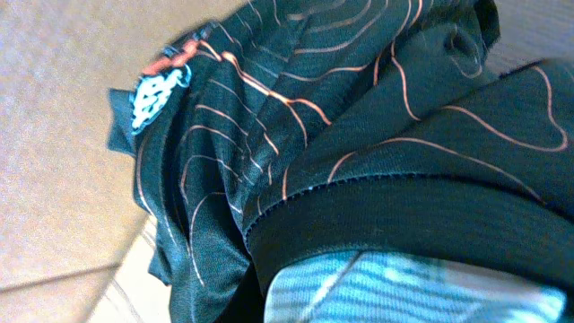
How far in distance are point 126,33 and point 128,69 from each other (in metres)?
0.027

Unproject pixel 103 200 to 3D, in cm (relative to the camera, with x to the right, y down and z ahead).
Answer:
(-17.6, 3.6, 27.3)

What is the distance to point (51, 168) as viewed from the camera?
22.0cm

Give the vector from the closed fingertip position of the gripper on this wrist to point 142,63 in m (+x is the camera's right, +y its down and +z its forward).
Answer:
(-0.115, -0.111, 0.133)

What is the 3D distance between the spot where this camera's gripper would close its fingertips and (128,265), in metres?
0.313

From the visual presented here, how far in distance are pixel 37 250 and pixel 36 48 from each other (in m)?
0.179

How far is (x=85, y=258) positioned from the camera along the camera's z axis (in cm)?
30.1

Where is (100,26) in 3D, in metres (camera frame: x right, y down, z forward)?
(-0.127, -0.090, 0.192)

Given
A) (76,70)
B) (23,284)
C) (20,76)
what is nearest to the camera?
(20,76)

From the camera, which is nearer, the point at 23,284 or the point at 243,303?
the point at 243,303

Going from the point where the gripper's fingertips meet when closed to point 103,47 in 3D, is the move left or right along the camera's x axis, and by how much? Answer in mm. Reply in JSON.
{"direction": "left", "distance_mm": 129}

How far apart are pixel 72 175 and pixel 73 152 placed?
0.87 inches

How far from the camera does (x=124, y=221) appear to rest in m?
0.309

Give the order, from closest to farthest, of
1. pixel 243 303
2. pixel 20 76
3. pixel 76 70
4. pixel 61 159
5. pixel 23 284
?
pixel 243 303
pixel 20 76
pixel 76 70
pixel 61 159
pixel 23 284

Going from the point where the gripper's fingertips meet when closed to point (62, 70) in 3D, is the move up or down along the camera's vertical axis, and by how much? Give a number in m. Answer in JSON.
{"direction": "up", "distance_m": 0.094}

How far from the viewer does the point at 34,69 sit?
7.03 inches

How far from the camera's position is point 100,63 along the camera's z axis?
0.205 metres

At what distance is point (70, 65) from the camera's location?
192 millimetres

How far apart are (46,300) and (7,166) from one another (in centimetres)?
17.8

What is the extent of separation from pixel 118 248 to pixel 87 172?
4.94 inches

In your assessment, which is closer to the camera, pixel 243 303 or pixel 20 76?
pixel 243 303

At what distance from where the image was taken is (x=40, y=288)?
0.917ft

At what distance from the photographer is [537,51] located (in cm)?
20.8

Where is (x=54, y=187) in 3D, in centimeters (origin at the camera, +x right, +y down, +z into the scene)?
(-18.7, 2.0, 22.9)

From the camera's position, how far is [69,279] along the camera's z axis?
302mm

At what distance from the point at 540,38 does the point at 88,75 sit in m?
0.325
